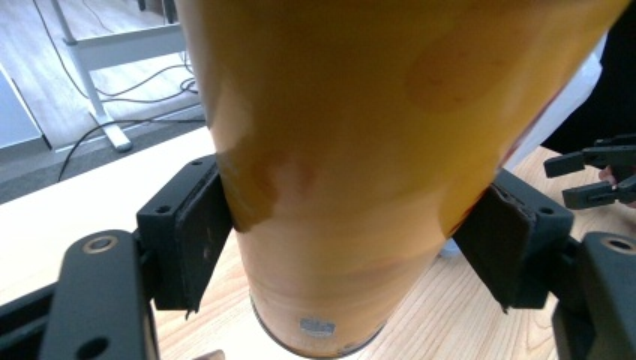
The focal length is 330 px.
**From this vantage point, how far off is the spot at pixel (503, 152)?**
It's 2.4 inches away.

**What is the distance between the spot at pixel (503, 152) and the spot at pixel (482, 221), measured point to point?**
Estimated: 1.3 inches.

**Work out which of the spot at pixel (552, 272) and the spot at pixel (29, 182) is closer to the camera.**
It looks like the spot at pixel (552, 272) is nearer.

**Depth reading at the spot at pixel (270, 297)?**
Approximately 3.9 inches.

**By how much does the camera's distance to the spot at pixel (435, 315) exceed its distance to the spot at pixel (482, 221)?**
That's about 8.3 inches.

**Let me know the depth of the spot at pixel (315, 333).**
4.2 inches from the camera.

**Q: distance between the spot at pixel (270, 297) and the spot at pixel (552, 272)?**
Best guess: 2.9 inches.

